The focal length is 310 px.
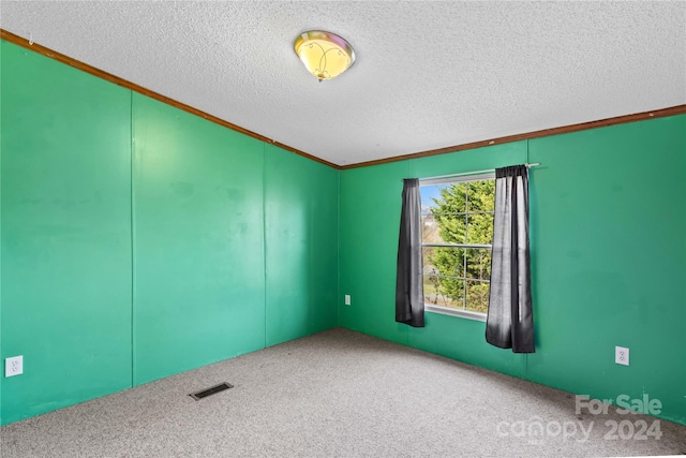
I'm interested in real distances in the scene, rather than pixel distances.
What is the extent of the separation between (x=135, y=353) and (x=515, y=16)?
3.30m

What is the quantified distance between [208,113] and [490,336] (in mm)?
3328

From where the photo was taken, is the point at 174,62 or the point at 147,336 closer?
the point at 174,62

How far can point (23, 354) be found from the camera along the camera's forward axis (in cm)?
193

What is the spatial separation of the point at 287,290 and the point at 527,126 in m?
2.93

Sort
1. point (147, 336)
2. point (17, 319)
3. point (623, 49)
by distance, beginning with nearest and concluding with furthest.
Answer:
point (623, 49), point (17, 319), point (147, 336)

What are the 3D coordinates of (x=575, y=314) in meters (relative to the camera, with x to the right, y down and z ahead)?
(1.91, 0.71, 2.52)

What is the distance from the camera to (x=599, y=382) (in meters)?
2.41

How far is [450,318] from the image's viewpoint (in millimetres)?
3209

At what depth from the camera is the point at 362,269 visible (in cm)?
398

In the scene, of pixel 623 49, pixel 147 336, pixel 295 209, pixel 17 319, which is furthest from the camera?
pixel 295 209

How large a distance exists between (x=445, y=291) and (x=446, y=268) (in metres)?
0.33

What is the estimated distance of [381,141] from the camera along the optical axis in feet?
10.5

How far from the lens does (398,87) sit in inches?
83.7

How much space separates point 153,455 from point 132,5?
2.38 meters

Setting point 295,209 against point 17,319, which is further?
point 295,209

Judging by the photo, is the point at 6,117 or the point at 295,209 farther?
the point at 295,209

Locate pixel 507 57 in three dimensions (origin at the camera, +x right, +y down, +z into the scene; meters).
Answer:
(0.94, -0.98, 1.74)

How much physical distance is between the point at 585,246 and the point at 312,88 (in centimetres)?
249

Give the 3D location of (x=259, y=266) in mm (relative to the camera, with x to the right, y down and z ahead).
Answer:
(-904, 408, 3324)

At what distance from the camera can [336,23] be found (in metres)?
1.54

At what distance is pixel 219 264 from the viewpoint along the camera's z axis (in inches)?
116

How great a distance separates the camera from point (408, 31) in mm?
1573
